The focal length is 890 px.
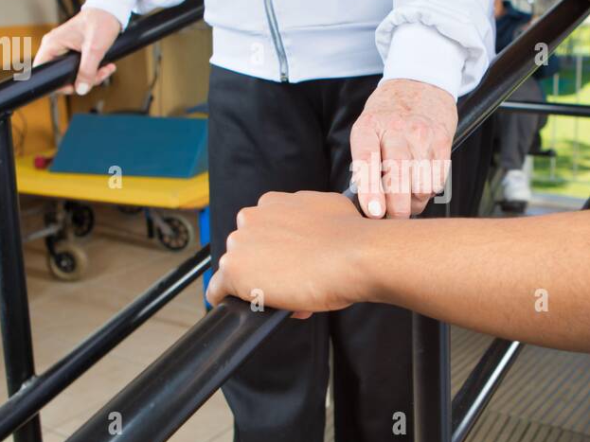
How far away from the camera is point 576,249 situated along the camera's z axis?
542 millimetres

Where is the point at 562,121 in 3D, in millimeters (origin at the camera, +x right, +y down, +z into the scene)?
(2039, -762, 6619)

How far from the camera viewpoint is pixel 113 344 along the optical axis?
1.36 m

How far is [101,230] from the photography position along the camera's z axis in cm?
551

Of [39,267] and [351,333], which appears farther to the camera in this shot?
[39,267]

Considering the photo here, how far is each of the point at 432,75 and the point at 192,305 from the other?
3.47 meters

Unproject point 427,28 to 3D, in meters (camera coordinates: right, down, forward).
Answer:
(0.14, -0.20, 0.92)

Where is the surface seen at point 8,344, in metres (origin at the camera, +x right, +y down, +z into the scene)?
(-0.39, 0.17, 1.29)

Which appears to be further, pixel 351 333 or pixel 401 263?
pixel 351 333

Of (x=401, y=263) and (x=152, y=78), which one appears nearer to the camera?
(x=401, y=263)

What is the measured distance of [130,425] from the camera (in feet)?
1.61

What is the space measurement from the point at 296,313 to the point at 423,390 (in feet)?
1.06

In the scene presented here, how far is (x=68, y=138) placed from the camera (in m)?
4.82

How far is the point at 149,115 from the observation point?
17.1ft

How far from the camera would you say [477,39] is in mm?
934

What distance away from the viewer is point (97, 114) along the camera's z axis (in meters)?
4.99

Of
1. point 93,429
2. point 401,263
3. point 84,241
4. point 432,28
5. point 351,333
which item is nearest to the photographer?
point 93,429

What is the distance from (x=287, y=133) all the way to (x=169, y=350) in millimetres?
698

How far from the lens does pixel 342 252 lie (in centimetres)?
61

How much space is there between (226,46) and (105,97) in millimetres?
5085

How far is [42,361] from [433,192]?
312 cm

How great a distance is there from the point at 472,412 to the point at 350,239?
1.83 ft

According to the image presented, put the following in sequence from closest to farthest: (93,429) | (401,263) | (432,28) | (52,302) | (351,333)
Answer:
1. (93,429)
2. (401,263)
3. (432,28)
4. (351,333)
5. (52,302)
